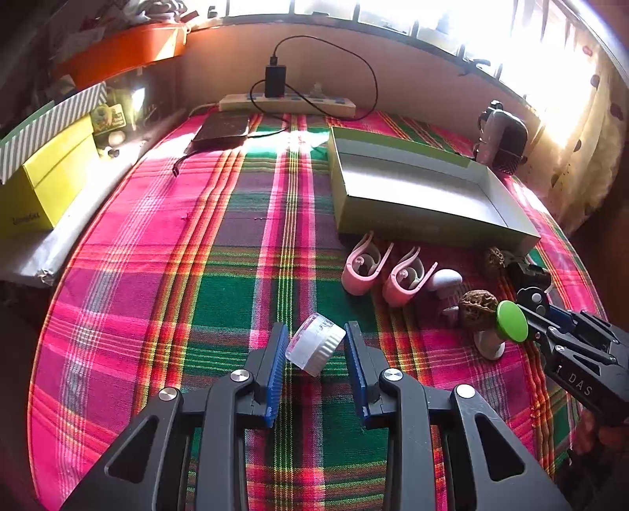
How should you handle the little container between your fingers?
Close the jaws slowly and squeeze just enough to hold it, so it doesn't crack or slip out.
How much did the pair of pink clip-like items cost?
I can't tell what they cost from a photo.
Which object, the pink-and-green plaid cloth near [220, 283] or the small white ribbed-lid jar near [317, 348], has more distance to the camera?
pink-and-green plaid cloth
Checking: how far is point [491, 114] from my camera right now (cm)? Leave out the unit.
27.4
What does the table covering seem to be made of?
It looks like woven fabric.
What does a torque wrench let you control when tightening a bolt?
How much turning force is applied
